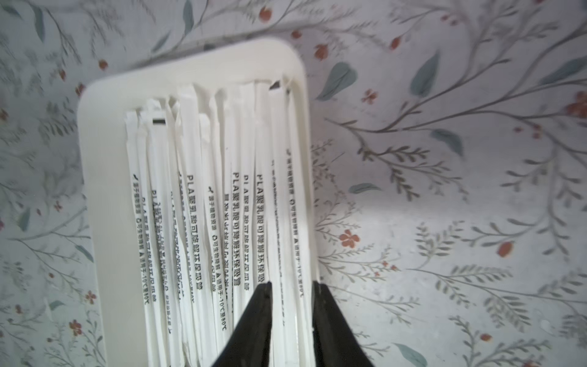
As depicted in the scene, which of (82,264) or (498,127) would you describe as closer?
(498,127)

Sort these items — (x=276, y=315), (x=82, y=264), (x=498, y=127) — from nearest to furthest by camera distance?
(x=498, y=127)
(x=276, y=315)
(x=82, y=264)

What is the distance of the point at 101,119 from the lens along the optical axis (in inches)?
7.16

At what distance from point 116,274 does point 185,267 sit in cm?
6.1

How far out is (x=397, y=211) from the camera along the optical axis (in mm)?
154

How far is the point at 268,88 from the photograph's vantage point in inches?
6.70

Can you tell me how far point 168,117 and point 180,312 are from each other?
0.175 m

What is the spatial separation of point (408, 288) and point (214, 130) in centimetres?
19.7

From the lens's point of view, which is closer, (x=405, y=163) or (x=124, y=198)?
(x=405, y=163)

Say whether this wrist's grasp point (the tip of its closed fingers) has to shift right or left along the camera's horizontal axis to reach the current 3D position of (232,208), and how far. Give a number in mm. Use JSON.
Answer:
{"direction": "left", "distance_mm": 51}

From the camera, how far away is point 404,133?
0.150 metres

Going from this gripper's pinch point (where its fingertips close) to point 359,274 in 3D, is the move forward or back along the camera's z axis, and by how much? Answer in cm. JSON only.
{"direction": "forward", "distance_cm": 6.8}

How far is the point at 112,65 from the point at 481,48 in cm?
32.1

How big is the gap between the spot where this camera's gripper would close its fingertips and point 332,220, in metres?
0.081

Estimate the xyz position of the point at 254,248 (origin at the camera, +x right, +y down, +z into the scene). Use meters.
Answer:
(-0.032, 0.056, 0.183)

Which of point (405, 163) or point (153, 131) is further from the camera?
point (153, 131)

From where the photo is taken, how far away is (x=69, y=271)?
24.4 centimetres

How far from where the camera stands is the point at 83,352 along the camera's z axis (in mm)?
244

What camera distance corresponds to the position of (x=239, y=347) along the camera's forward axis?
6.2cm

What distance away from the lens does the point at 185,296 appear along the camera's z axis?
19.9cm

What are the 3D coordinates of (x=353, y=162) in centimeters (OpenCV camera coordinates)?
(4.9, -1.3, 16.0)

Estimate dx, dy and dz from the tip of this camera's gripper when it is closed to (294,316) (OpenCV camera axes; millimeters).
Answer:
(3, 60, 83)

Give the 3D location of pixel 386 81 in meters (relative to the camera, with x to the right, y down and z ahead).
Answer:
(0.071, -0.068, 0.151)

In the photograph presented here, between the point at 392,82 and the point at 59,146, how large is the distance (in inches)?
14.07

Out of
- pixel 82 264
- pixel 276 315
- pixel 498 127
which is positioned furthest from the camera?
pixel 82 264

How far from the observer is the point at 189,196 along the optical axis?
0.625ft

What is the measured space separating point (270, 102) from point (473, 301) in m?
0.205
